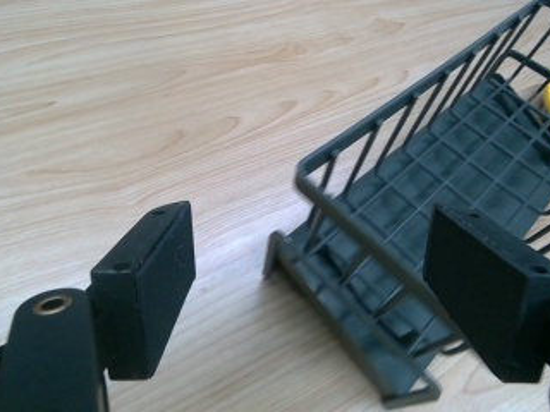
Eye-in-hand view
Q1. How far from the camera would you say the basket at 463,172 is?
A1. ~264 millimeters

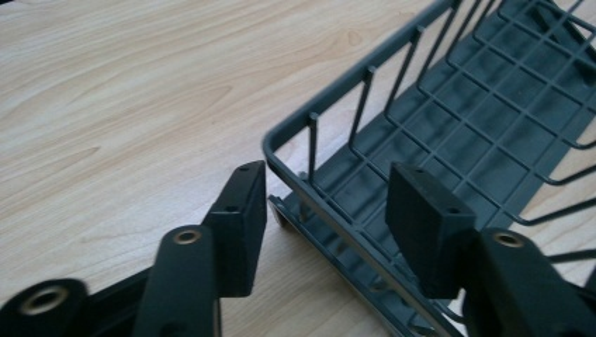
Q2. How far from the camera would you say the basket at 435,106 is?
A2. ~213 millimeters

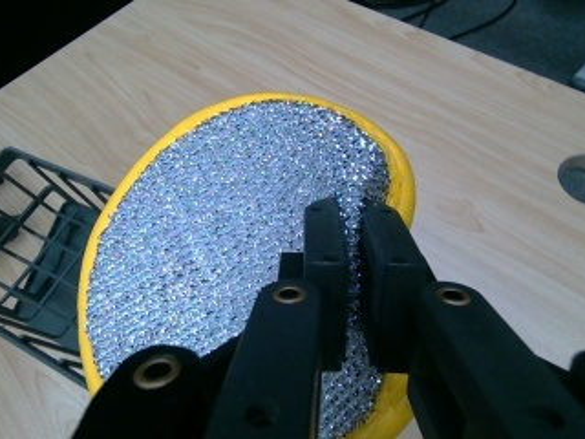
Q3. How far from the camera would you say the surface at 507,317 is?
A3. ~255 millimeters

